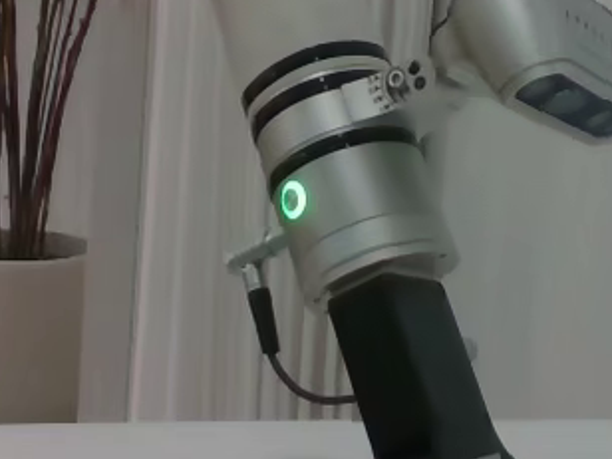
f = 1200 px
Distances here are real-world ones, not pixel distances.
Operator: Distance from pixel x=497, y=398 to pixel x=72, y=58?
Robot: ~1.26 m
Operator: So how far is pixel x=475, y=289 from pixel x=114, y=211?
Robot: ~0.58 m
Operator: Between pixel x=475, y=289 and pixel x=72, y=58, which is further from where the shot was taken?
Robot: Pixel x=72, y=58
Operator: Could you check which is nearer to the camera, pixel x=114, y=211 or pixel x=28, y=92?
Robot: Pixel x=114, y=211
